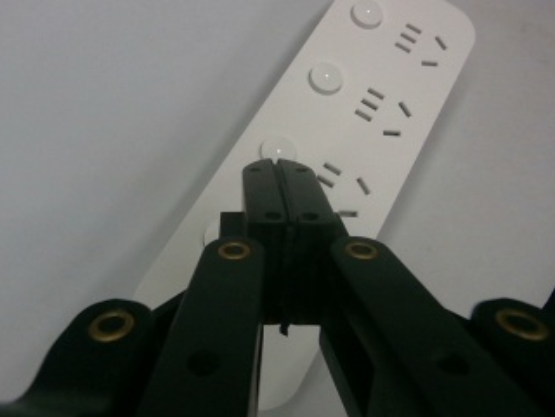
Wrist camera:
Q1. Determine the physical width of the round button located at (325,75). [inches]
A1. 0.6

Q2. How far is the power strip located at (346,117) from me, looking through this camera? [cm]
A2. 16.1

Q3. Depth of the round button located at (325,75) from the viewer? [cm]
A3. 16.5

